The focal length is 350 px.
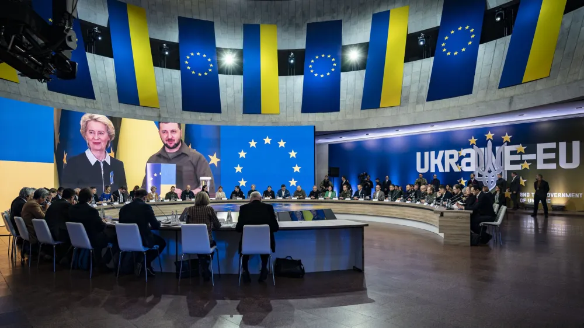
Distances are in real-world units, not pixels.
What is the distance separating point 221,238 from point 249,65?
10324 mm

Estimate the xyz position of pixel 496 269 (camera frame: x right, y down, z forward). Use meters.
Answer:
(2.72, 1.41, 4.66)

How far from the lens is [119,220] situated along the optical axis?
4.46 meters

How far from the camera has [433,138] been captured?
518 inches

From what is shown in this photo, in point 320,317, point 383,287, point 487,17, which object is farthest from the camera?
point 487,17

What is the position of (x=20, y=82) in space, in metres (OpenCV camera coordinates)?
(-7.18, -2.16, 9.28)

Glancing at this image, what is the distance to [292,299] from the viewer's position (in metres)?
3.58

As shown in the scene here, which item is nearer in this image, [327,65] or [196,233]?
[196,233]

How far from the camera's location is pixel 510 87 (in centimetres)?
988

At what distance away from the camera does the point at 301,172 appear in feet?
44.6

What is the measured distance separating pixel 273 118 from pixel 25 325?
11712 mm

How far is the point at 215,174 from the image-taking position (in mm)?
13258

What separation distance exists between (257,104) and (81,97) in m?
6.01

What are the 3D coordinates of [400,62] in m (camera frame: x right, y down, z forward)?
(3.77, -3.51, 12.16)

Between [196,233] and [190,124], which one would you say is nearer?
[196,233]

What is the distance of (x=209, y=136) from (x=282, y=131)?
2.77 metres

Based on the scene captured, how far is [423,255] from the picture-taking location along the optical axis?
5637mm

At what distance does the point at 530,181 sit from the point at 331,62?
310 inches

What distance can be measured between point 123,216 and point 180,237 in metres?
0.80

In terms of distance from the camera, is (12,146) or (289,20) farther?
(289,20)

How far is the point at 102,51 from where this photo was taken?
38.0ft

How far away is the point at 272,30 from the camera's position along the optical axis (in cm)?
1380

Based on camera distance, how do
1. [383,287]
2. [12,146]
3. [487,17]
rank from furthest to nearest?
[487,17], [12,146], [383,287]
